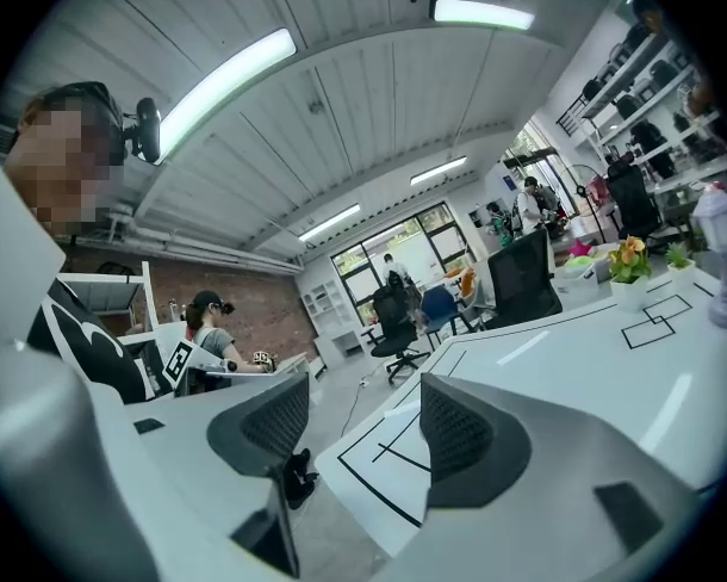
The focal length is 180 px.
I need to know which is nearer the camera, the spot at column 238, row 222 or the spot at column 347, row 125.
spot at column 347, row 125
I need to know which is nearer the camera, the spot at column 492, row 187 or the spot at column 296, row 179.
spot at column 296, row 179
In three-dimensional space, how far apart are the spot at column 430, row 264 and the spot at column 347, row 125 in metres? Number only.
3.42
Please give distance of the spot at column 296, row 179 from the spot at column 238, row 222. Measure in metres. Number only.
1.08
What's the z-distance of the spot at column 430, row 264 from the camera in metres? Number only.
4.24
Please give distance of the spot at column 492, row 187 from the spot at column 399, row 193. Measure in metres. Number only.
2.71
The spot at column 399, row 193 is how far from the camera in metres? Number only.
3.77
